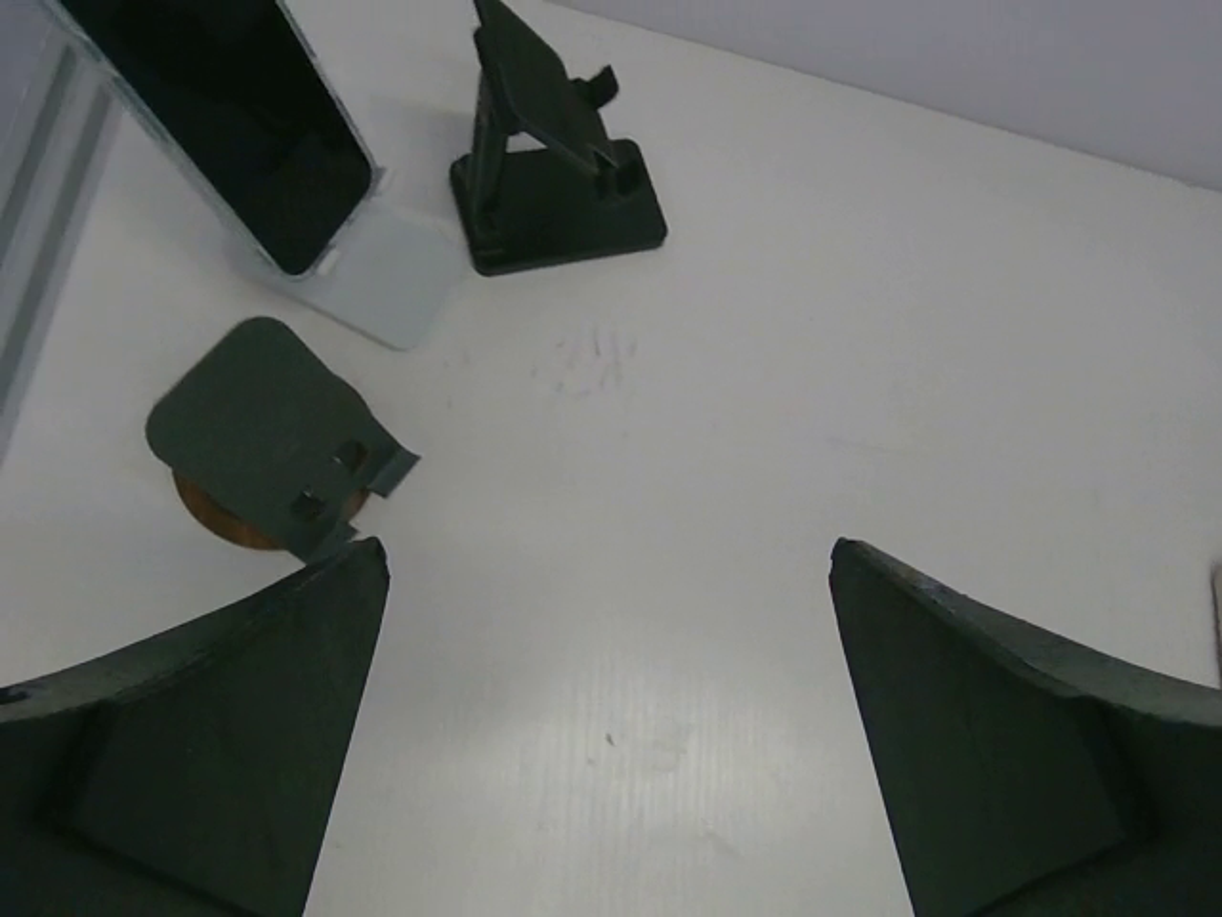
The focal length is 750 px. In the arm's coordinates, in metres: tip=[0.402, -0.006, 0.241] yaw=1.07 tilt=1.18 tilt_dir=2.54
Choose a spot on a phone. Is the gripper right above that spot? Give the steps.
Phone: pixel (222, 81)
Where the gripper would land: (503, 633)
Gap right in the picture ≈ -0.123 m
Gap up in the picture ≈ 0.188 m
Picture right, in the arm's axes = (cos(yaw), sin(yaw)) = (cos(1.07), sin(1.07)) = (0.480, 0.877)
Picture up, in the arm's axes = (-sin(yaw), cos(yaw)) = (-0.877, 0.480)
Move = gap right × picture right + gap up × picture up = -0.123 × (0.480, 0.877) + 0.188 × (-0.877, 0.480) = (-0.224, -0.018) m
Target = tip + move = (0.402, -0.006) + (-0.224, -0.018) = (0.178, -0.024) m
Length of the move = √((-0.224)² + (-0.018)²) = 0.225 m
Lined up (within 0.02 m)? 0.225 ≥ 0.02, so no
